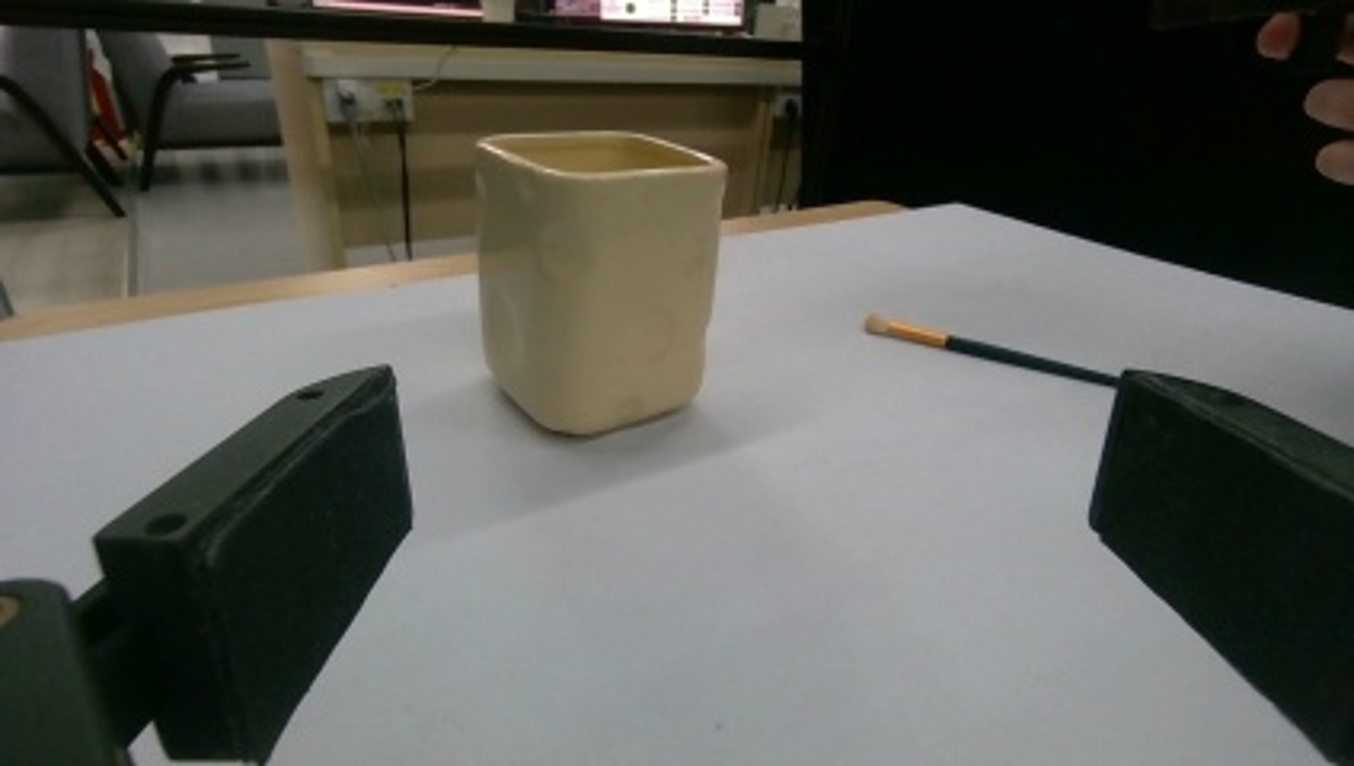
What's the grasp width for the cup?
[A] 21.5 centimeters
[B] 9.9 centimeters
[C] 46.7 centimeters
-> B
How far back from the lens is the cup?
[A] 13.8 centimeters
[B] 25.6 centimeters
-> B
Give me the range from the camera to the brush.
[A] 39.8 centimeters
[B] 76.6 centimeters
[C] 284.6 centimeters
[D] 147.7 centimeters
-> A
